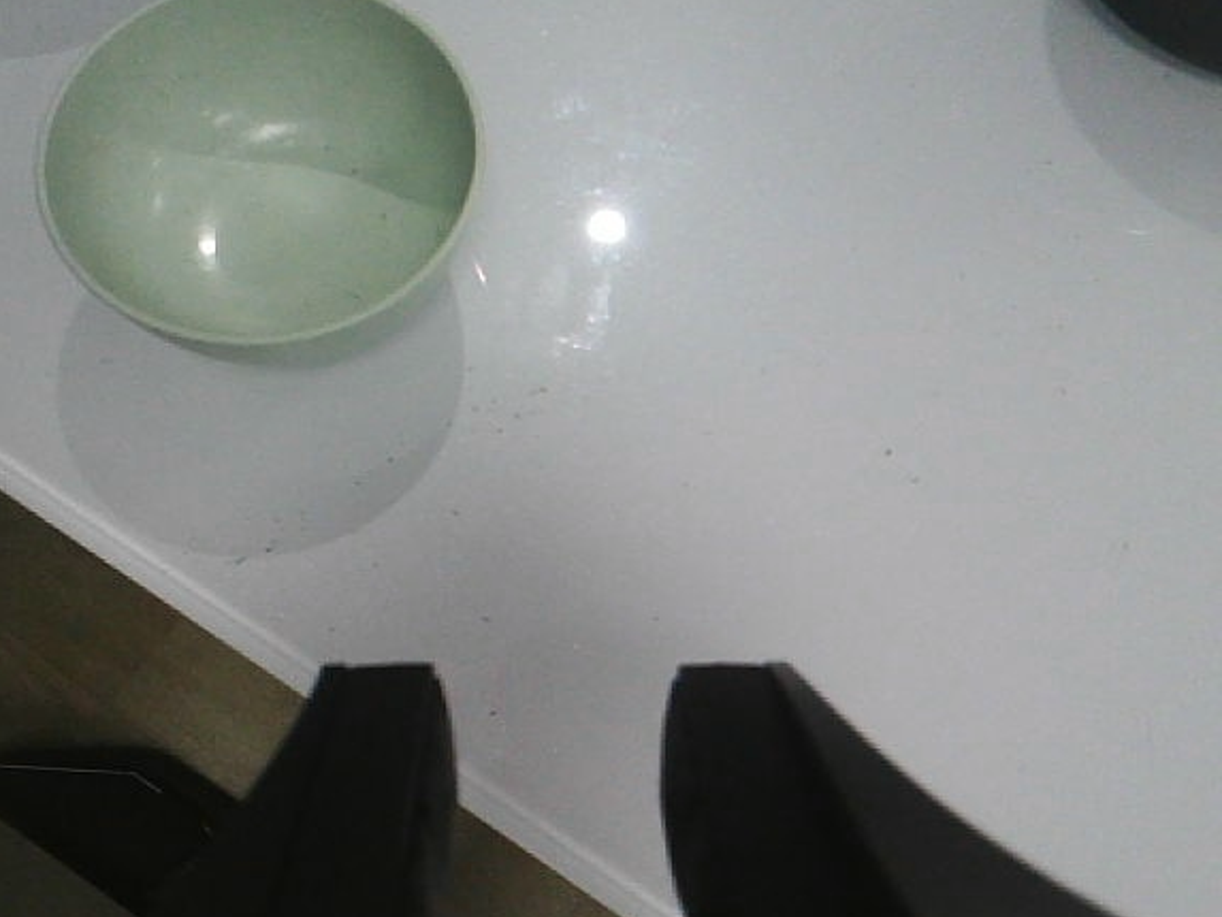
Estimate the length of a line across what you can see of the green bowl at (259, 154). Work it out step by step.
Physical size ≈ 12.8 cm
Opposite edges: (43, 163), (474, 163)
Size in pixels = 474 - 43 = 431 px
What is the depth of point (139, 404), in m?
0.355
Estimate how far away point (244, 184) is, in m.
0.369
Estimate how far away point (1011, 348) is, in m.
0.372
